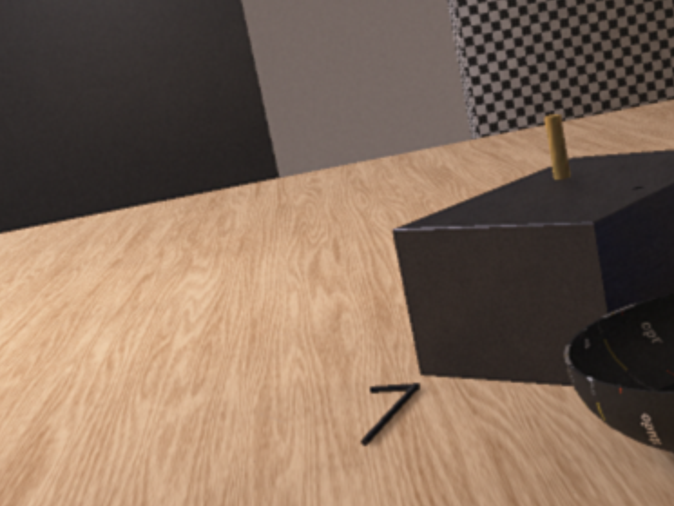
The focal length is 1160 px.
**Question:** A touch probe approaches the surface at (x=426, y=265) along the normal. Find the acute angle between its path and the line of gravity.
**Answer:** 90°

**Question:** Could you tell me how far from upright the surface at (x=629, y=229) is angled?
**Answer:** 0°

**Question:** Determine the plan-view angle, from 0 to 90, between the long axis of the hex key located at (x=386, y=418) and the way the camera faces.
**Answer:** 26°

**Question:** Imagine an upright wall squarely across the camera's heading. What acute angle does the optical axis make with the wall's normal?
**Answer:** 11°

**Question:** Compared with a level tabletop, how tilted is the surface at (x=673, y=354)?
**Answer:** 46°

